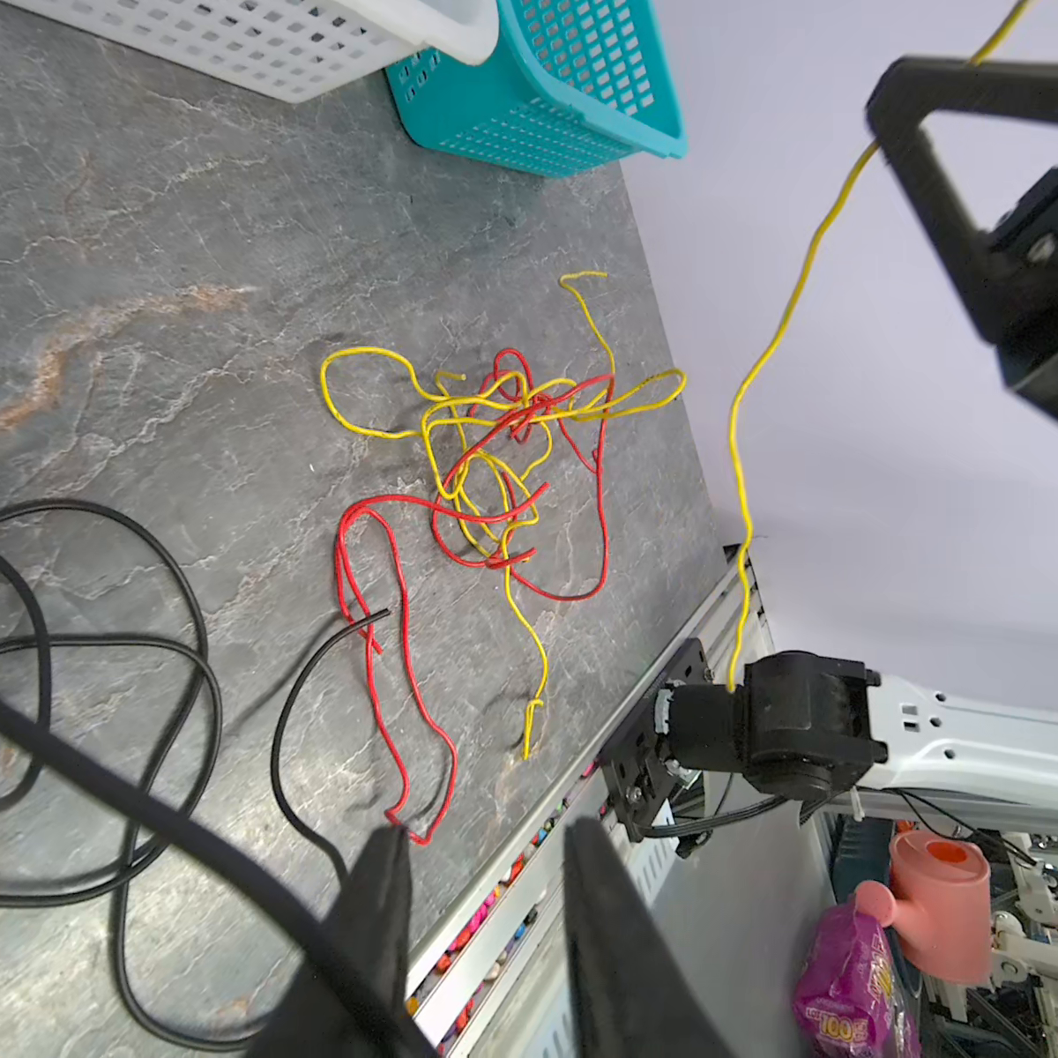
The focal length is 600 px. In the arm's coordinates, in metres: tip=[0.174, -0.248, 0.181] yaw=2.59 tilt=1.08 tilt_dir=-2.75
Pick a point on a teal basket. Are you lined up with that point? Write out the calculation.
Teal basket: pixel (569, 100)
Where the gripper would land if it went straight down: (98, 800)
Gap right in the picture ~ 0.130 m
Gap up in the picture ~ 0.321 m
Picture right, in the arm's axes = (cos(yaw), sin(yaw)) = (cos(2.59), sin(2.59)) = (-0.852, 0.524)
Picture up, in the arm's axes = (-sin(yaw), cos(yaw)) = (-0.524, -0.852)
Move = gap right * picture right + gap up * picture up = 0.130 * (-0.852, 0.524) + 0.321 * (-0.524, -0.852) = (-0.279, -0.205) m
Target = tip + move = (0.174, -0.248) + (-0.279, -0.205) = (-0.105, -0.453) m
Length of the move = sqrt((-0.279)**2 + (-0.205)**2) = 0.346 m
Lined up (within 0.02 m)? 0.346 >= 0.02, so no
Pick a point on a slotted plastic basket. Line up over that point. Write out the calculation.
Slotted plastic basket: pixel (293, 49)
Where the gripper would land if it went straight down: (98, 800)
Gap right in the picture ~ 0.003 m
Gap up in the picture ~ 0.275 m
Picture right, in the arm's axes = (cos(yaw), sin(yaw)) = (cos(2.59), sin(2.59)) = (-0.852, 0.524)
Picture up, in the arm's axes = (-sin(yaw), cos(yaw)) = (-0.524, -0.852)
Move = gap right * picture right + gap up * picture up = 0.003 * (-0.852, 0.524) + 0.275 * (-0.524, -0.852) = (-0.147, -0.233) m
Target = tip + move = (0.174, -0.248) + (-0.147, -0.233) = (0.027, -0.481) m
Length of the move = sqrt((-0.147)**2 + (-0.233)**2) = 0.275 m
Lined up already (within 0.02 m)? 0.275 >= 0.02, so no
